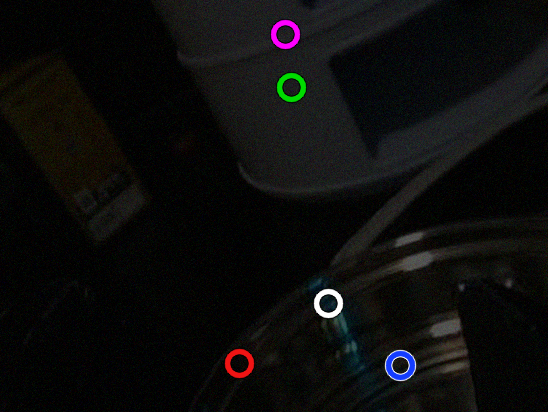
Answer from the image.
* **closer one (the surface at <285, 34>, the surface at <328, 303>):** the surface at <328, 303>
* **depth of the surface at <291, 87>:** 44cm
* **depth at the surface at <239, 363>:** 27cm
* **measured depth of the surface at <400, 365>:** 28cm
